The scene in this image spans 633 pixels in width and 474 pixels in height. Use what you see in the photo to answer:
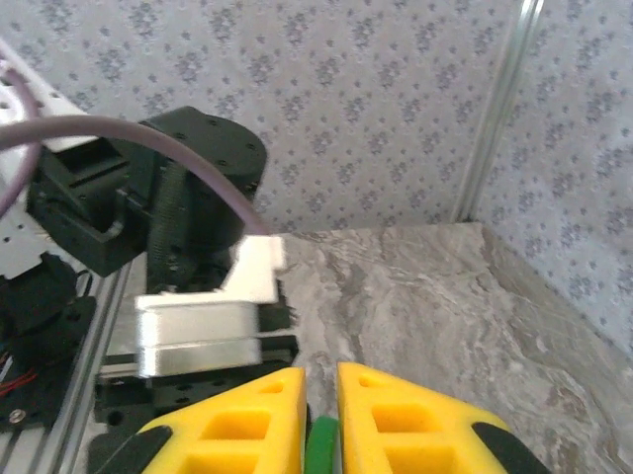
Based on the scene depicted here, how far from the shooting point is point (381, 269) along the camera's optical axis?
0.688 metres

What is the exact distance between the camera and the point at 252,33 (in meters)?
0.616

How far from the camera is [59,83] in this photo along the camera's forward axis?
596mm

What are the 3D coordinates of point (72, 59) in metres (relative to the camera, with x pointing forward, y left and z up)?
(0.582, 0.373, 0.271)

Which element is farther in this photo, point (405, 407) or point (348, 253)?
point (348, 253)

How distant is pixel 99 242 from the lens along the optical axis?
23.3cm

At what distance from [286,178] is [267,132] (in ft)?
0.329

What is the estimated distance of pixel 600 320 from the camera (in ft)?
1.954

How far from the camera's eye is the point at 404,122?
29.88 inches

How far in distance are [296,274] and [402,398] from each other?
1.938 feet

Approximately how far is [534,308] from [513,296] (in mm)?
36

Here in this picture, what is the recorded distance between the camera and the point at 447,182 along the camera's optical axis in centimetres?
86.2

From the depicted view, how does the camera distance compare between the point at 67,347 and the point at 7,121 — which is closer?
the point at 7,121

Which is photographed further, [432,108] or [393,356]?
[432,108]

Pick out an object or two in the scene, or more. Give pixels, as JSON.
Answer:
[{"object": "green cap", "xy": [321, 446]}]

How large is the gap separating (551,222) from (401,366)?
0.399m

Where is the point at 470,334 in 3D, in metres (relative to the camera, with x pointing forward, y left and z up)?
(0.569, -0.225, -0.144)

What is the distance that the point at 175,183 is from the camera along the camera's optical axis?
0.632 ft
